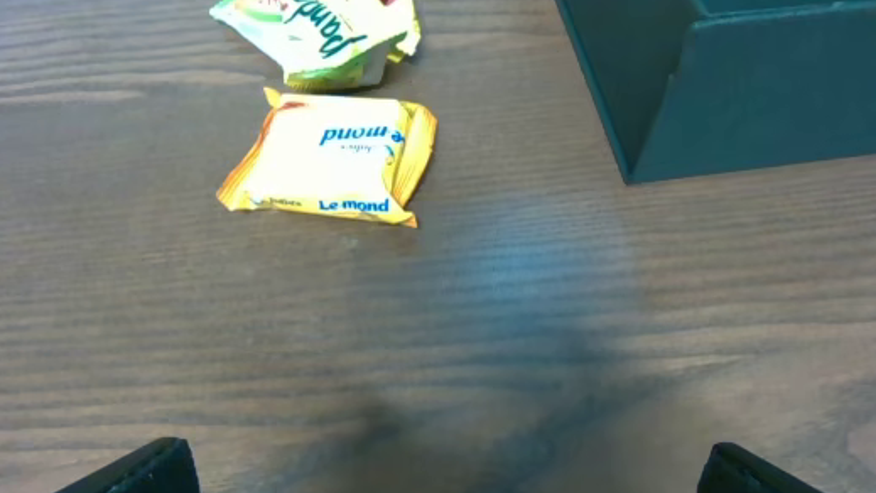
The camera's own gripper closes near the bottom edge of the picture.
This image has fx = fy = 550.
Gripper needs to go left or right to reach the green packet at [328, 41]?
left
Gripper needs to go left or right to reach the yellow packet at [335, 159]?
left
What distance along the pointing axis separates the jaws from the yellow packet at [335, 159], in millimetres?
144 millimetres
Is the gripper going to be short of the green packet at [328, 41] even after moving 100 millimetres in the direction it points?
yes
